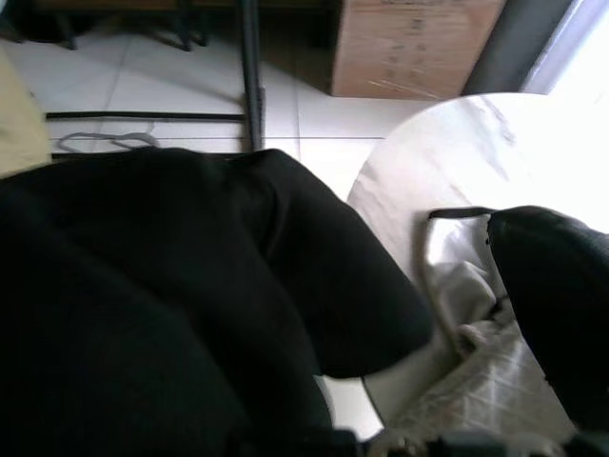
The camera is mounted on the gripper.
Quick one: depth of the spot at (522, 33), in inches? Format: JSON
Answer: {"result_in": 37.5}
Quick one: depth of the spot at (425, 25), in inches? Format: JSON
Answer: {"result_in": 37.1}
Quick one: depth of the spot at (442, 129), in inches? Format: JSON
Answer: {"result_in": 18.4}
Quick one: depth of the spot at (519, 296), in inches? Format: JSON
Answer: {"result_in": 3.7}
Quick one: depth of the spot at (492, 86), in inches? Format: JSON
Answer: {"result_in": 42.7}
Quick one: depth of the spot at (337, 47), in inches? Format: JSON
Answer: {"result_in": 38.8}
